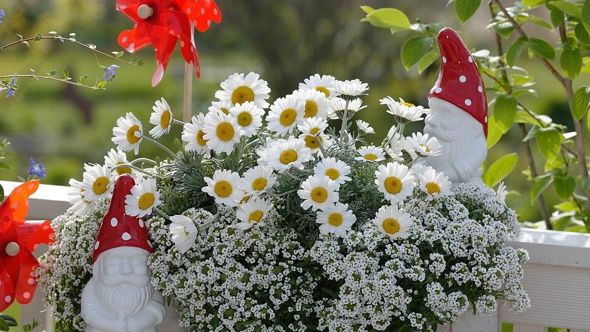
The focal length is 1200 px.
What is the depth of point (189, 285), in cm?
137.0
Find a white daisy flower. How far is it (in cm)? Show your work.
Position in the image: (244, 90)
Edge pixels: (216, 90), (270, 91)
Size in the image = √((270 - 216)² + (91 - 90)²) = 54 px
True size ≈ 6.4 cm
Distance = focal length × true size / size in the image = 1200 × 6.4 / 54 = 142.2 cm
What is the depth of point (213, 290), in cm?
136.2
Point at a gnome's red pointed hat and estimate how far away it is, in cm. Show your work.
Position in the image: (460, 78)
Edge pixels: (442, 29), (485, 135)
Size in the image = √((485 - 442)² + (135 - 29)²) = 114 px
True size ≈ 13.8 cm
Distance = focal length × true size / size in the image = 1200 × 13.8 / 114 = 145.3 cm
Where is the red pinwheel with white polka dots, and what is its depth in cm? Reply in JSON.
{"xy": [166, 3], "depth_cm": 152.9}
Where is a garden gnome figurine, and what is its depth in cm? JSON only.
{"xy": [122, 311], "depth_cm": 137.7}
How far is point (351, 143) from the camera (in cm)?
143.6
